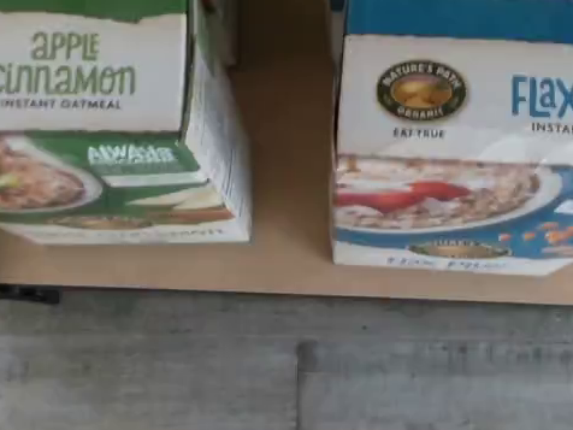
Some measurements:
How far does point (33, 367) lie from the point of view of this shot in centimeters? Round it. Digits only. 52
Distance to point (338, 10) exceeds distance to point (491, 215) by how much in centimeters? Round it. Digits only. 9
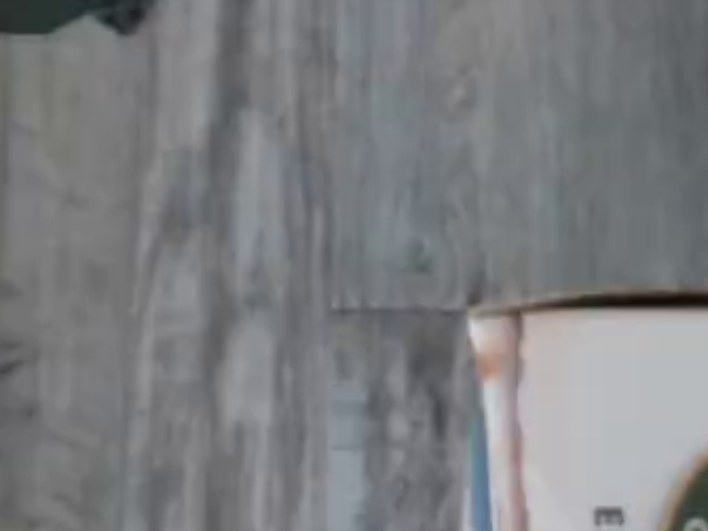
How far does point (237, 176) lie from the point of view of this shot in centimeters? Round it. Digits only. 46
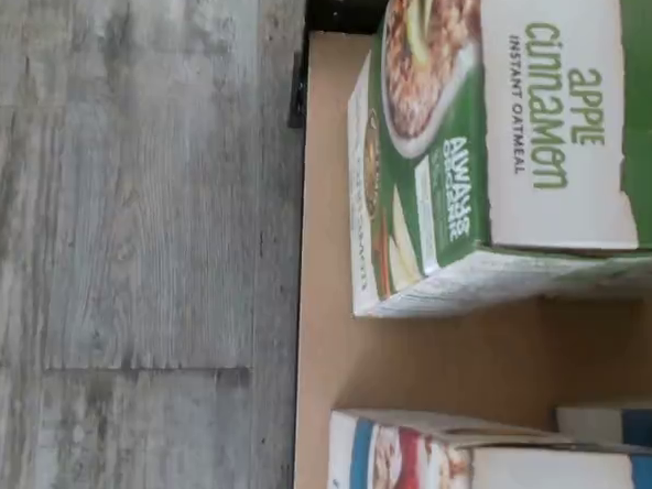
How far does point (409, 308) lie from the point of view of this shot in centimeters? Round it. Digits only. 31
